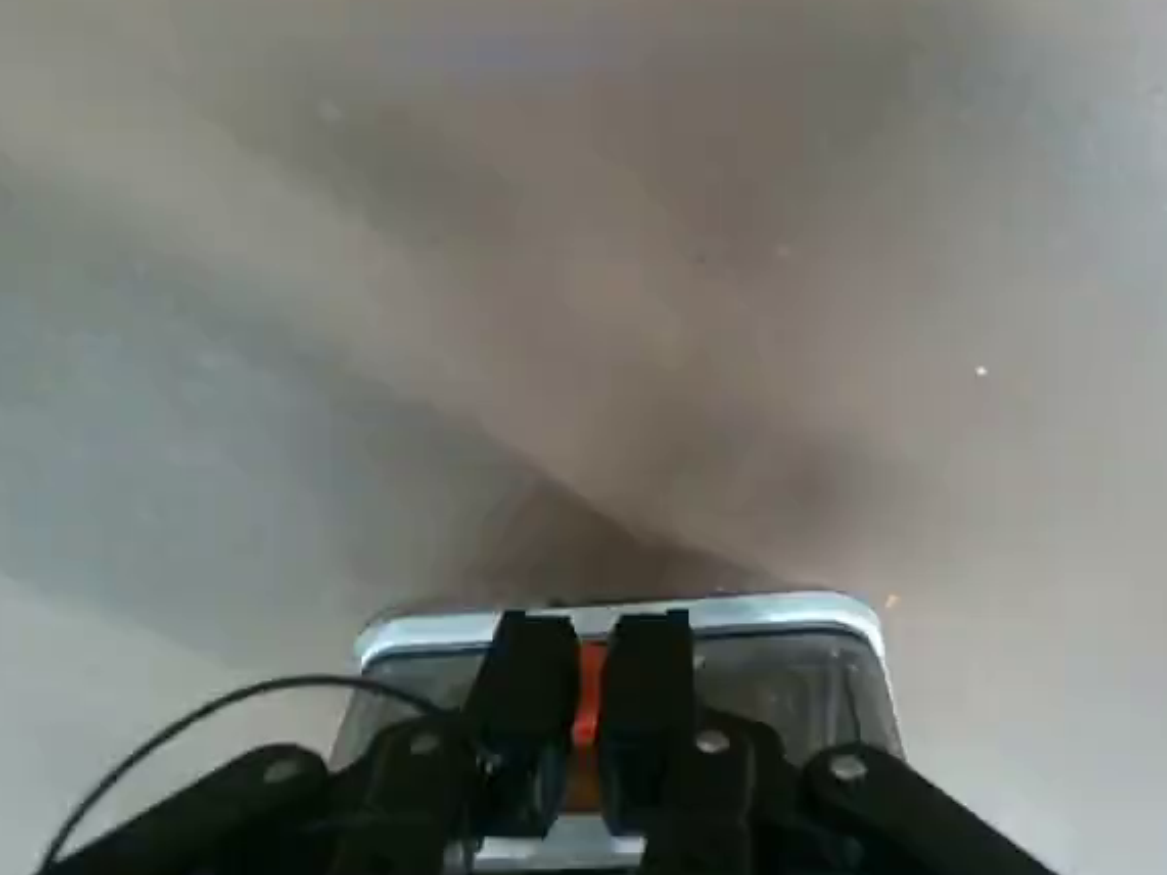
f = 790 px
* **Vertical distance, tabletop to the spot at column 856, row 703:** 2.5 centimetres
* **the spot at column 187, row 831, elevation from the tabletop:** 8.2 centimetres
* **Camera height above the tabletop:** 11.7 centimetres
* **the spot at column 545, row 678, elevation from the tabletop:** 5.1 centimetres
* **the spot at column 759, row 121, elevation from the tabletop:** 0.0 centimetres
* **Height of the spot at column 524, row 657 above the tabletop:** 4.6 centimetres
